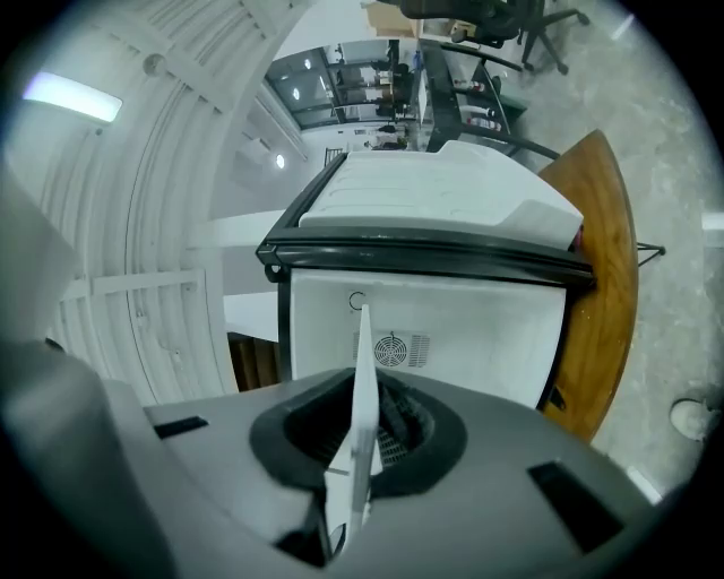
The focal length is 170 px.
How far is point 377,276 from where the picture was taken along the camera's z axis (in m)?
0.21

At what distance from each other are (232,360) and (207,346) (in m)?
0.54

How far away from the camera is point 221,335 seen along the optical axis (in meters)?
1.48

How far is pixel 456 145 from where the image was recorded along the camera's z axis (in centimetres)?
30.7

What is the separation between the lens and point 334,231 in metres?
0.17

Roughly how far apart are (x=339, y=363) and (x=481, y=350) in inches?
15.16

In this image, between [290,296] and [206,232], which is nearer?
[290,296]

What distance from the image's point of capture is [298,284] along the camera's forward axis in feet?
0.75

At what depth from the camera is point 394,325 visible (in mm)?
427

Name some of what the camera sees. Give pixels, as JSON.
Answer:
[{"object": "shelf", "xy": [362, 386]}, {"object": "fridge door", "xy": [447, 198]}]

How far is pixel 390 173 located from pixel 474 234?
0.778 feet

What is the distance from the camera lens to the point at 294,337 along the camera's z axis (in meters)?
0.23

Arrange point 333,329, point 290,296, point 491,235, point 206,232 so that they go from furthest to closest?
point 206,232 > point 333,329 > point 290,296 > point 491,235

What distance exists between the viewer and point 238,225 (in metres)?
1.16

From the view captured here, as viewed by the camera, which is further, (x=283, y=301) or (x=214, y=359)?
(x=214, y=359)

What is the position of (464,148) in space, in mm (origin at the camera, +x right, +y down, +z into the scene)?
(248, -333, 304)

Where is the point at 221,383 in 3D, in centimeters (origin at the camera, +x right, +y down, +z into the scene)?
(-149.1, 102.6, 140.9)

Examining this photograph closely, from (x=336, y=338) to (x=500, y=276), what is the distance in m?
0.37
